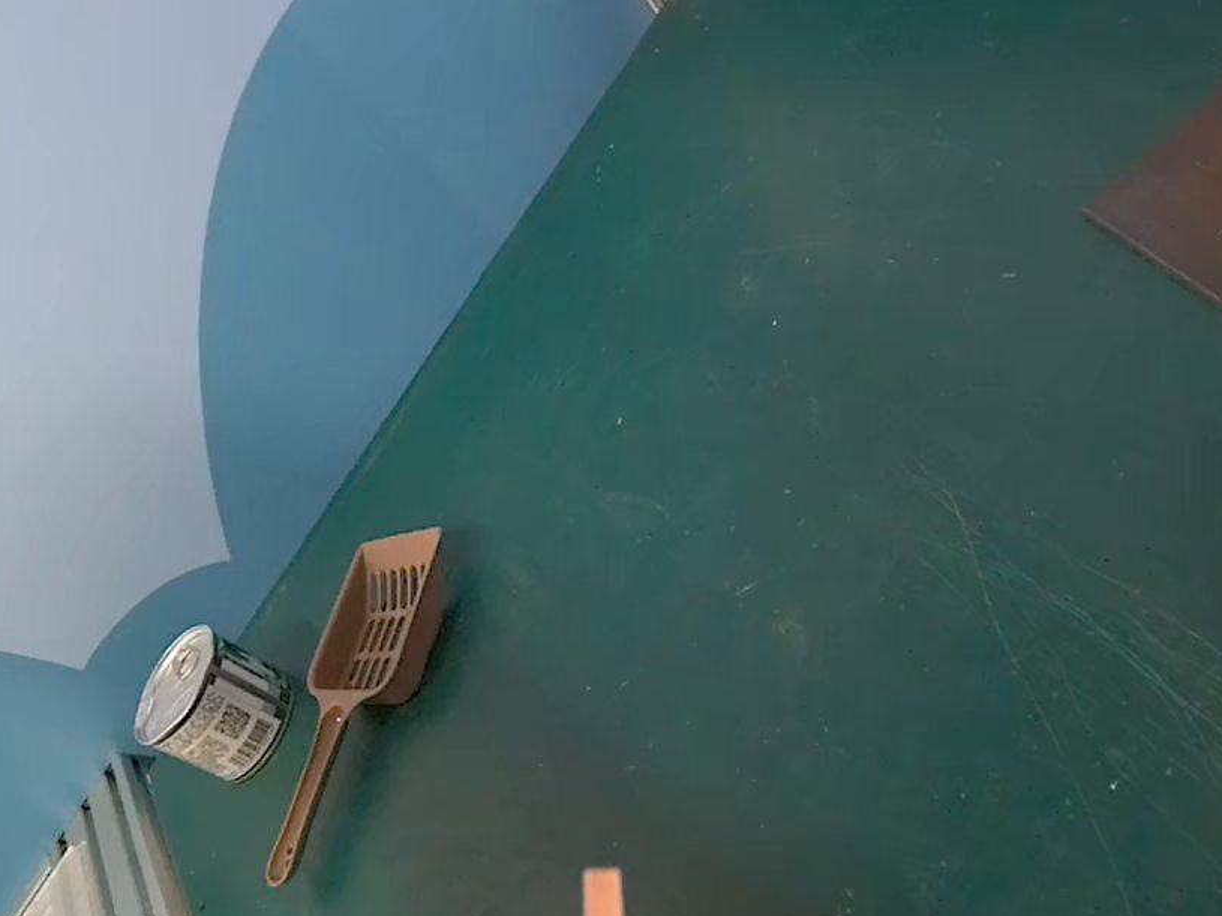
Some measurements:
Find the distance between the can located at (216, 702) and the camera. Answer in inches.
24.3 inches.
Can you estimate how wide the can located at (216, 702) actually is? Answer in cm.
9.0 centimeters.
